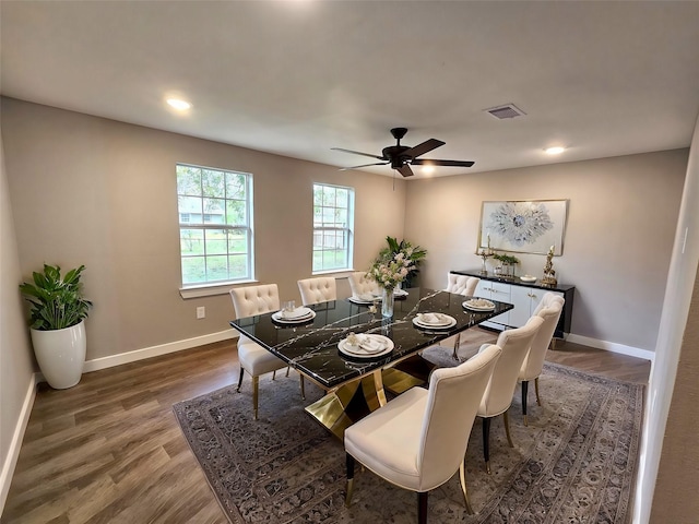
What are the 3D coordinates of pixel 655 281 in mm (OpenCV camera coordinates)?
(3558, 222, 3623)

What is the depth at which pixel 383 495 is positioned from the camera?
1.76 meters

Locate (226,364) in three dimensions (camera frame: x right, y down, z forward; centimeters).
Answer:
(-131, 109, 333)

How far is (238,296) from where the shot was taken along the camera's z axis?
2.76 metres

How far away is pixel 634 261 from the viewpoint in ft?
12.3

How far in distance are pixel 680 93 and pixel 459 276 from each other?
2.41 m

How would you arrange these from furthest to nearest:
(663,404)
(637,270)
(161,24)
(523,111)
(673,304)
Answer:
(637,270) → (523,111) → (673,304) → (161,24) → (663,404)

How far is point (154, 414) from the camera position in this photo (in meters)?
2.44

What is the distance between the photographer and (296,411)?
2.52 meters

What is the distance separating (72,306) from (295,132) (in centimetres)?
259

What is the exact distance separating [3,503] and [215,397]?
1230 millimetres

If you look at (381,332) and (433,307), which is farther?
(433,307)

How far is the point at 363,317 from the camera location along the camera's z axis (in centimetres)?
259

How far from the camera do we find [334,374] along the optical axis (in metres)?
1.61

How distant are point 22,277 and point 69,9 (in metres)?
2.33

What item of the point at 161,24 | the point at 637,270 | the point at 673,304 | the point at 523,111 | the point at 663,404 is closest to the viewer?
the point at 663,404

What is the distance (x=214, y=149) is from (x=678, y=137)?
4.79 m

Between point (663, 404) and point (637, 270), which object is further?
point (637, 270)

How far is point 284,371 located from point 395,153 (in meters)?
2.41

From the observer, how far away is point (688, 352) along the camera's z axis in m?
0.86

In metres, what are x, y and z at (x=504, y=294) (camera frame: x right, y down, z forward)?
(2.17, 0.45, 4.38)

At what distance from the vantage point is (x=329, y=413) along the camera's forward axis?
2379 millimetres
